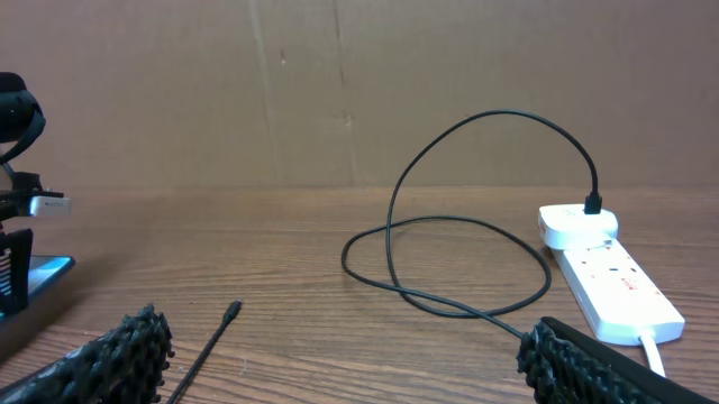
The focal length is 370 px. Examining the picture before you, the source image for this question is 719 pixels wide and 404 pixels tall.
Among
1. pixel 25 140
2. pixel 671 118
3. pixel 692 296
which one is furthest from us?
pixel 671 118

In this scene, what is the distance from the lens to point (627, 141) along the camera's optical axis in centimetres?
53.2

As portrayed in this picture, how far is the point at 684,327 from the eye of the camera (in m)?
0.303

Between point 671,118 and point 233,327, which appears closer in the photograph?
point 233,327

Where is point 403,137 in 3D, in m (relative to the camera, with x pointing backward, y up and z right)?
(-0.606, 0.104, 0.079)

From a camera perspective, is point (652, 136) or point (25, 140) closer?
point (25, 140)

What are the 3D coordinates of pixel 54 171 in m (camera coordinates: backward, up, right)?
(-0.811, 0.065, -0.678)

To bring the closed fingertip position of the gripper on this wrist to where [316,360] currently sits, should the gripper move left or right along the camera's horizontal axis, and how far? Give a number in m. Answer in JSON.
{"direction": "left", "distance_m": 0.035}

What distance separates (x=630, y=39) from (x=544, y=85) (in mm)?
114

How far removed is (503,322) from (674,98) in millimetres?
429

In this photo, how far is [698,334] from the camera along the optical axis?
0.295 metres

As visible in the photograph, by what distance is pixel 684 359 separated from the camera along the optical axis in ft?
0.906

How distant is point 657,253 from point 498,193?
8.45 inches

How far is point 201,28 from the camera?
61.2 centimetres

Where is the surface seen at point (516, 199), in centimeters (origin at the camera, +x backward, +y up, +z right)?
(-54.5, 0.1, 24.0)

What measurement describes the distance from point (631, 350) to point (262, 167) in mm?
594

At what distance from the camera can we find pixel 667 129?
51.4 centimetres

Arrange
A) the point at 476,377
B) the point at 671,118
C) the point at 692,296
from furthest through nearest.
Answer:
the point at 671,118 > the point at 692,296 > the point at 476,377

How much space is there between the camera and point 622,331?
28.9cm

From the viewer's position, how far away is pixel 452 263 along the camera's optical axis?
42.0cm

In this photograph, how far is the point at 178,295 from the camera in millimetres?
419

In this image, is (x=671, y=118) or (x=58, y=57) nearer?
(x=671, y=118)

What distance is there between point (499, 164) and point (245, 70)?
45.3cm

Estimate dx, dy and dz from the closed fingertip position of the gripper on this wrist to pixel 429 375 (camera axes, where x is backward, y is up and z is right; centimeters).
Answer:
(-19.5, -10.5, 5.9)

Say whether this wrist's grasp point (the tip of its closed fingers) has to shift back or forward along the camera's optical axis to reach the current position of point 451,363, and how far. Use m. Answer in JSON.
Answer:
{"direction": "forward", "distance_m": 0.204}

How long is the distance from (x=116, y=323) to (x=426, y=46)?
0.536m

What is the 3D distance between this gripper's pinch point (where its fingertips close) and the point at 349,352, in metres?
0.245
